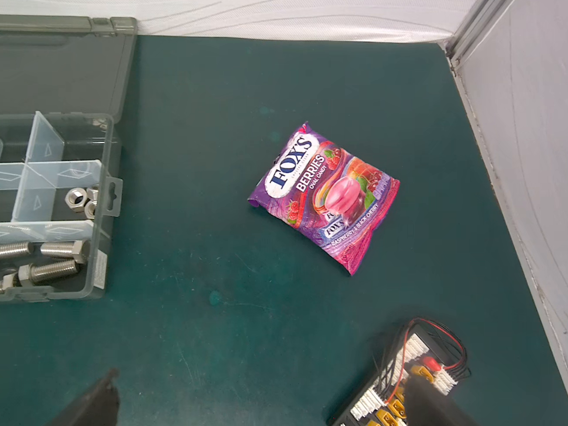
Q: To push the grey organizer case at (100, 245) off the nearer of the photo's left and right edges, which side of it do I poke, right or left?
A: right
Q: Sharing only one half of the picture, left or right, which half would mostly leave out the grey organizer case at (100, 245)?
A: right
